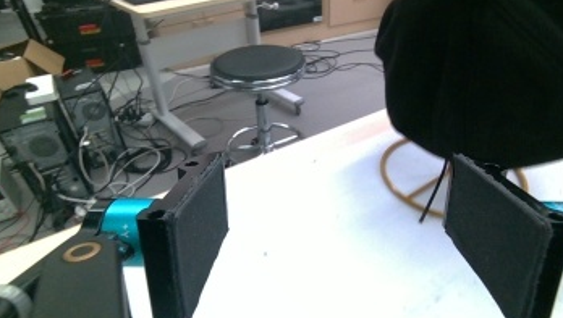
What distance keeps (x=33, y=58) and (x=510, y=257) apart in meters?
2.416

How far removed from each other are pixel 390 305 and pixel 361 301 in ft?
0.072

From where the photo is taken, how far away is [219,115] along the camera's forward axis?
1.849m

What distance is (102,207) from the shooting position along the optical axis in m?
0.083

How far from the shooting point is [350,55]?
8.226 feet

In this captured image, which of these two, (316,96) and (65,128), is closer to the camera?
(65,128)

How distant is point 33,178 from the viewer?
3.993ft

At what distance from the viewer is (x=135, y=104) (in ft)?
6.287

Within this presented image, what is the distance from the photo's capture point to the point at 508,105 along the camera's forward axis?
238mm

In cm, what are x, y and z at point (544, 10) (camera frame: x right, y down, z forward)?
(17.5, -9.9, 22.2)

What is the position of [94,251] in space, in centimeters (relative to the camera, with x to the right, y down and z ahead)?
(-3.4, 1.7, 6.6)

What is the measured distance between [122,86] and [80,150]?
3.367 feet

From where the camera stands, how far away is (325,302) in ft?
0.881

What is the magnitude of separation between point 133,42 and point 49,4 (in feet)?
1.738

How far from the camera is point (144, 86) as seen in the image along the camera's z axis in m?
2.172

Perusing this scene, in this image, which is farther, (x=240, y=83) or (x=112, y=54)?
(x=112, y=54)

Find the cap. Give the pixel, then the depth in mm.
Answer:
[516,55], 224 mm

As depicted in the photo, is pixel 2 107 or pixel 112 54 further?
pixel 112 54
